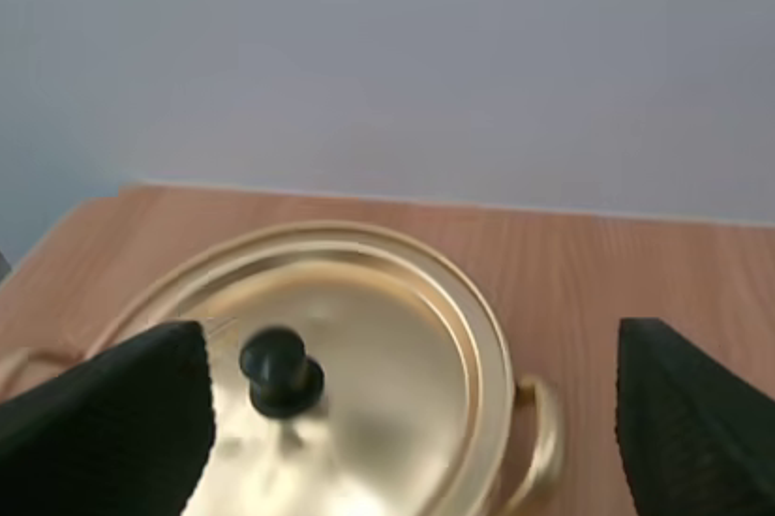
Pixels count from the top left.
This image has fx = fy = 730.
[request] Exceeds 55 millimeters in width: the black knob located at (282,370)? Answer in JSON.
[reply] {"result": false}
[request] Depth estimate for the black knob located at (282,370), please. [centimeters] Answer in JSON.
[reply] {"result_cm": 24.6}
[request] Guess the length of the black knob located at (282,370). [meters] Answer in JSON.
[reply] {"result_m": 0.033}
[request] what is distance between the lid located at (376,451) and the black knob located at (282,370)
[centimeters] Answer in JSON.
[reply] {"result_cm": 4.3}
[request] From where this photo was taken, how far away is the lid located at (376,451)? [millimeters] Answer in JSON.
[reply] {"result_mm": 251}
